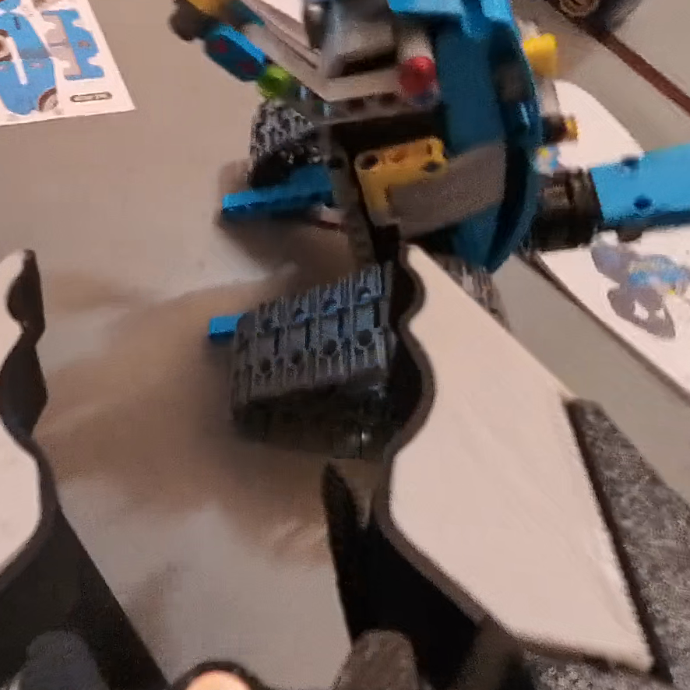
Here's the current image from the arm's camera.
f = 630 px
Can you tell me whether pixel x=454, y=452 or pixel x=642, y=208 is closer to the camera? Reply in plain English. Pixel x=454, y=452 is closer.
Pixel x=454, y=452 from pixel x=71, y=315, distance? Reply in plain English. About 20 centimeters apart.
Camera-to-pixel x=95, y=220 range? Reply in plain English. Depth: 26 centimeters.
